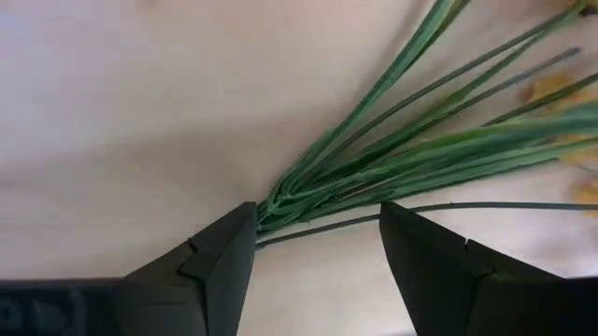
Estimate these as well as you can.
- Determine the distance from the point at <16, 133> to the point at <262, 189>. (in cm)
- About 7.7 cm.
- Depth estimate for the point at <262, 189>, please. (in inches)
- About 4.4 in.
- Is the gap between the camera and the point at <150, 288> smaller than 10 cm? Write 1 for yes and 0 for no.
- 1
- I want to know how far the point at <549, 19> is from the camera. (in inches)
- About 3.9 in.
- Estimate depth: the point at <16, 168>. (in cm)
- About 9.5 cm.
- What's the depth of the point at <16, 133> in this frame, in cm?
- About 9.0 cm.
